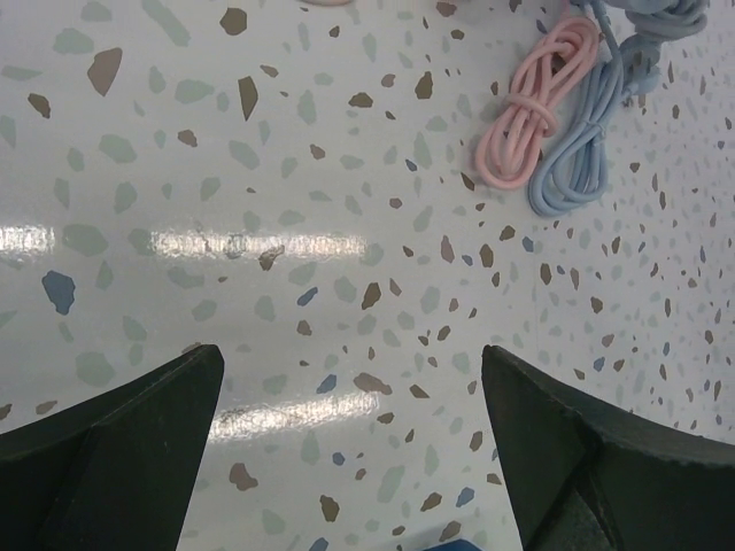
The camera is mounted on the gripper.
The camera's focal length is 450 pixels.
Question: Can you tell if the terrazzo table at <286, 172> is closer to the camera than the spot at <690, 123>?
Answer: Yes

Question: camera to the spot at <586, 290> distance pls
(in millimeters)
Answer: 422 millimeters

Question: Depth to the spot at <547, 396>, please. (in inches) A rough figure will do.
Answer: 4 inches

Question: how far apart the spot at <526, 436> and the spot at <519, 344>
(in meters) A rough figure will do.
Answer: 0.28 meters

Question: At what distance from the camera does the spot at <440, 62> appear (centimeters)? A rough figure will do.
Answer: 34 centimeters

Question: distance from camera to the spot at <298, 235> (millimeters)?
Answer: 281 millimeters

